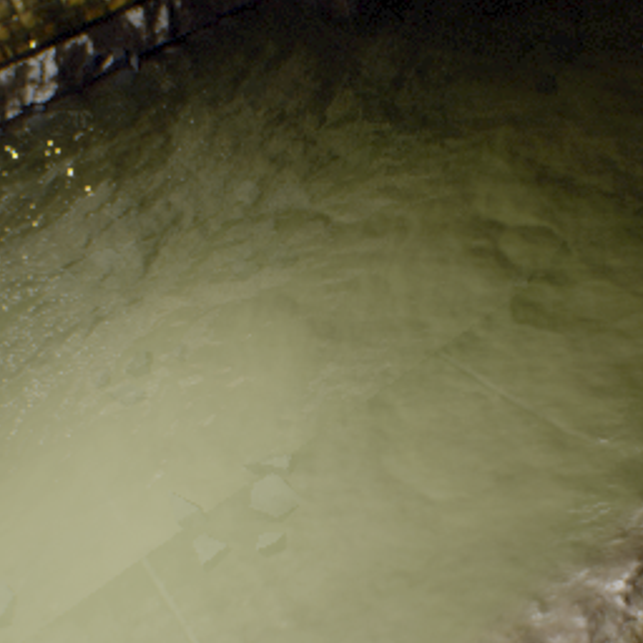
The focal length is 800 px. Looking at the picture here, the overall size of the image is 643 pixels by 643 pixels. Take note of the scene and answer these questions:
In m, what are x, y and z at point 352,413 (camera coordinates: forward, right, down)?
(2.84, 0.13, 0.34)

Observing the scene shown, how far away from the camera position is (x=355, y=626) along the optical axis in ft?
6.85

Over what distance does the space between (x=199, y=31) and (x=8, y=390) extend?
8.34 feet

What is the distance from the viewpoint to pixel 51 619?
2704mm

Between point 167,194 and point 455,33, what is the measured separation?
182 cm

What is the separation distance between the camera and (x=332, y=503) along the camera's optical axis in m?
2.54

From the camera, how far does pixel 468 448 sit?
8.26 feet

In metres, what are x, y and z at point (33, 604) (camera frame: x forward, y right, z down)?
(2.77, -0.96, 0.97)

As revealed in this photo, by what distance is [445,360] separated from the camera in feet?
9.53

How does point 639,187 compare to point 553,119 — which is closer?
point 639,187

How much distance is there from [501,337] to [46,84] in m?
3.23

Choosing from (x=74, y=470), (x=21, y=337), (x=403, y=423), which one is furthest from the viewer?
(x=21, y=337)

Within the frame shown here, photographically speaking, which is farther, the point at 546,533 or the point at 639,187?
the point at 639,187

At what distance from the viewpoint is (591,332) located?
2.77 m

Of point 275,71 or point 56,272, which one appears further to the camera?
point 275,71

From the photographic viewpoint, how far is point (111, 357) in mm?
3717

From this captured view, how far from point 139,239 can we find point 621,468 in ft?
8.92

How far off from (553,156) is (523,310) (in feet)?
4.08

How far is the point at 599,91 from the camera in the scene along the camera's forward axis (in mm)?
3908

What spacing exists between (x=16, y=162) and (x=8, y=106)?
0.37 m

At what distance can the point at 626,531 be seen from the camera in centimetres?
185

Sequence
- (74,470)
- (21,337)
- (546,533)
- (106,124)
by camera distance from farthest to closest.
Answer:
(106,124) > (21,337) > (74,470) > (546,533)

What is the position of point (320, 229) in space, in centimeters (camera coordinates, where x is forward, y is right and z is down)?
(403, 2, -43)
